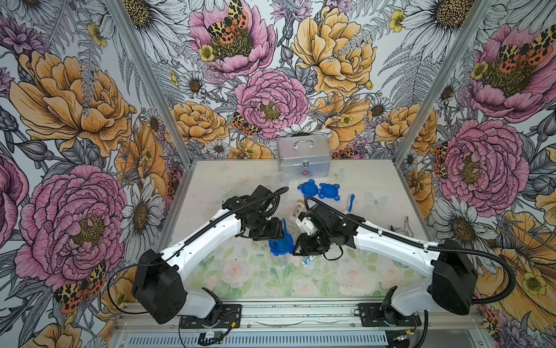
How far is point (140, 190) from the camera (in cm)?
86.9
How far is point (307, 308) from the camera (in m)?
0.786
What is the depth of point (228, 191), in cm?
110.7
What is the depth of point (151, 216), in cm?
93.5
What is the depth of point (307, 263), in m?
0.869
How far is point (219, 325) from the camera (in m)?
0.735
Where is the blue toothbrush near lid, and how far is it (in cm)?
(352, 197), 107.4 cm
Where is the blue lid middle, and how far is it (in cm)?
(327, 190), 110.1 cm
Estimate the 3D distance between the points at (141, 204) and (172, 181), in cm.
25.8
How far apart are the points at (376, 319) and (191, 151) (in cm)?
114.9
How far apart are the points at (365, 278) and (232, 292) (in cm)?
50.1
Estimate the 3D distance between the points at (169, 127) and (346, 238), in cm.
95.8
